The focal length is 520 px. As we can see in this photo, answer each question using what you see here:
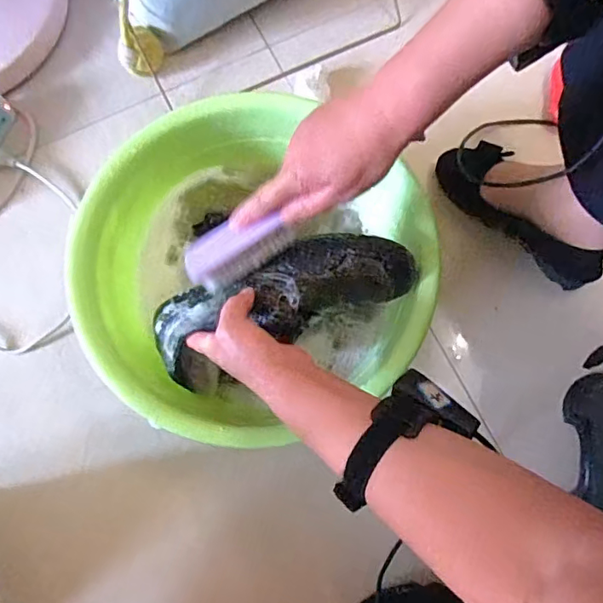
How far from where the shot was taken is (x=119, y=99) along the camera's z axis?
0.72 m

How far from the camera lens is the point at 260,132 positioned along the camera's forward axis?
575 mm

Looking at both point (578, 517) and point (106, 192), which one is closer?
point (578, 517)

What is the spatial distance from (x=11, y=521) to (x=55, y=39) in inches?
23.85

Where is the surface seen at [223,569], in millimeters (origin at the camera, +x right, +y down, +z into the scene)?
(-93, 323, 613)

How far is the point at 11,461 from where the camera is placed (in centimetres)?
60.3

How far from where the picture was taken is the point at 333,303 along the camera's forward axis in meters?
0.50

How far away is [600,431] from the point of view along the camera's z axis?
538 millimetres

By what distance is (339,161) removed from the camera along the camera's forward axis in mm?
389

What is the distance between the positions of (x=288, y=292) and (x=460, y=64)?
0.21m

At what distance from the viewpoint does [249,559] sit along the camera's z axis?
0.63 meters

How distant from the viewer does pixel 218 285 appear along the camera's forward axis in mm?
464

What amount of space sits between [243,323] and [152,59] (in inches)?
18.15

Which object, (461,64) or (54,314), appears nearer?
(461,64)

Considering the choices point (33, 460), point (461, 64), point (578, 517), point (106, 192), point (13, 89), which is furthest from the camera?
point (13, 89)

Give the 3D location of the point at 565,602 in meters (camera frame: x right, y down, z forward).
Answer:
(0.122, 0.139, 0.229)

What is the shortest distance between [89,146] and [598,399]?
698 millimetres

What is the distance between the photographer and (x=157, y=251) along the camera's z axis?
1.957 ft

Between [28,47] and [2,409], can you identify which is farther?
[28,47]

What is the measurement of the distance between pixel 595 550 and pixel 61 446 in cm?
57.0

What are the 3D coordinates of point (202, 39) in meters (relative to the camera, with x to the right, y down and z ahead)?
(-0.136, -0.359, 0.737)

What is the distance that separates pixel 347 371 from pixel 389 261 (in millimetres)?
144

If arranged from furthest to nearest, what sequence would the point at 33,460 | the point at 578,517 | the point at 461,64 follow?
the point at 33,460, the point at 461,64, the point at 578,517
